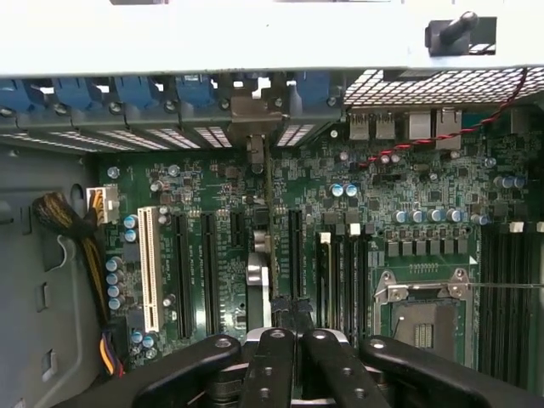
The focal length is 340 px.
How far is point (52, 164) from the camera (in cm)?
19.0
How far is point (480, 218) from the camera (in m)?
0.239
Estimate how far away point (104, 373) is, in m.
0.239
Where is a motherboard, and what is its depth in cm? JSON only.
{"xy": [380, 244], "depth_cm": 24.4}
